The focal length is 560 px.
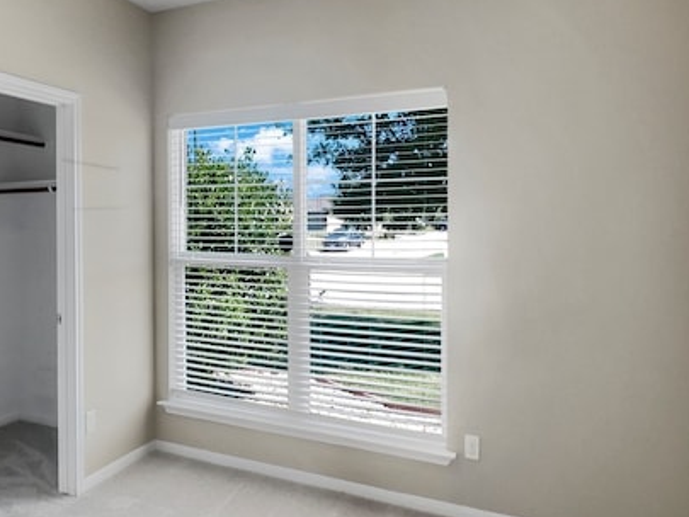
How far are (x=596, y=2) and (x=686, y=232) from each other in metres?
1.03

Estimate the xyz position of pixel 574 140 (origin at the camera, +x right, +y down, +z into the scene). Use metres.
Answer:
(0.99, -0.51, 2.46)

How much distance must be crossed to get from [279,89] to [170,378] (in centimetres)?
186

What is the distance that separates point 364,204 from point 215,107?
1.10 metres

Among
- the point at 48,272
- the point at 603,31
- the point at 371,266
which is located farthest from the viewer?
the point at 48,272

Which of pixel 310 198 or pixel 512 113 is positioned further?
pixel 310 198

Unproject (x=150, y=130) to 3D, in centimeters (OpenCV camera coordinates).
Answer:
(-120, -79, 337)

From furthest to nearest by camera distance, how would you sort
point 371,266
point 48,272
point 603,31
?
point 48,272
point 371,266
point 603,31

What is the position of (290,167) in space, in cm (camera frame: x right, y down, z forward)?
(-31, -50, 307)

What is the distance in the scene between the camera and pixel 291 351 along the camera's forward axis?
10.2 feet

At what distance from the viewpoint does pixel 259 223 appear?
3.16 metres

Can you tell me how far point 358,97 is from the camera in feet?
9.35

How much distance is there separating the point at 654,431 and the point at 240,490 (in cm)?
199

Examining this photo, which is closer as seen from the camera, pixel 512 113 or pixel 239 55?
pixel 512 113

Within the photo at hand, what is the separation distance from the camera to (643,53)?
235 centimetres

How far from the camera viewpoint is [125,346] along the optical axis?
10.5 feet

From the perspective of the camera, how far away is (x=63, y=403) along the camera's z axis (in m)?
2.90

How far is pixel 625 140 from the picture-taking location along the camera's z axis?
7.81 ft

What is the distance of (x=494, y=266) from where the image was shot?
2605 mm

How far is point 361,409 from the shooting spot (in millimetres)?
2930

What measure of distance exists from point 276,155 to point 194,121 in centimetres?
60

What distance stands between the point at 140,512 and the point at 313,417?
99 cm

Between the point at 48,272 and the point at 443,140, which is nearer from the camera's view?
the point at 443,140
